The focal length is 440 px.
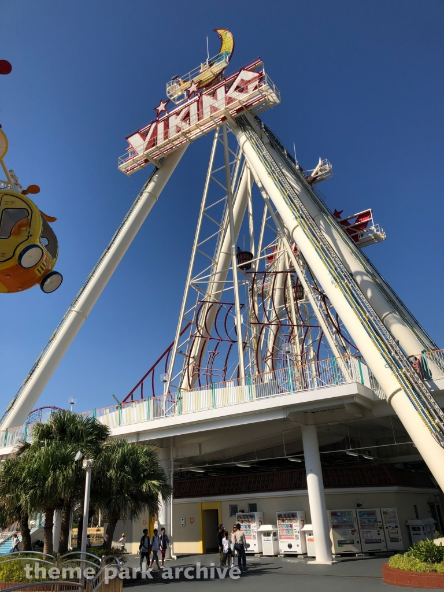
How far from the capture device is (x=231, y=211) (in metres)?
26.5

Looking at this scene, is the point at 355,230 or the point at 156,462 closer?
the point at 156,462

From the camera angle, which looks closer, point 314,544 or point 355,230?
point 314,544

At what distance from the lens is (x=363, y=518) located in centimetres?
1925

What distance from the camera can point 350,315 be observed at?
1617 cm

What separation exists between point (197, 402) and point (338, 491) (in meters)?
7.55

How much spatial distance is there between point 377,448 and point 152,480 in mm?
14969

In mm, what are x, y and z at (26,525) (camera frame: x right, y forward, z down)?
(-6657, 15148, 7841)

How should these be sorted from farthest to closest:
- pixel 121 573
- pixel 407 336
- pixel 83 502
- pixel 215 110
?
pixel 215 110 > pixel 407 336 > pixel 83 502 > pixel 121 573

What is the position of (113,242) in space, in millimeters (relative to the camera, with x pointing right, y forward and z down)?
(-6924, 28359, -3416)

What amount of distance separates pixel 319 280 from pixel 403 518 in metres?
11.6

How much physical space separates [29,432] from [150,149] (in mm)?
18592

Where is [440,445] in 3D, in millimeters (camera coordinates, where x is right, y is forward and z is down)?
(6110, 12430, 4184)

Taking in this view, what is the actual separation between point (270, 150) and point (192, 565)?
66.5 feet

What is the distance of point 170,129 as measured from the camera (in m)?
28.8

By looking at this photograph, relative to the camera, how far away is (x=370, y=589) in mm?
11102

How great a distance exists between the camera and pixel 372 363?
14.9 metres

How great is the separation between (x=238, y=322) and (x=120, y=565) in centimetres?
1129

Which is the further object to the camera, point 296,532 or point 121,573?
point 296,532

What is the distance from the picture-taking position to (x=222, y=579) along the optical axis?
13.6m

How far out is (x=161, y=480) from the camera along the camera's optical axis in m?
16.2

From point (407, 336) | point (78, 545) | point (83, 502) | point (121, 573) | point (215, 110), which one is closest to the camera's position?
point (121, 573)

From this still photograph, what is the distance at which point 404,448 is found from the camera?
24578 mm
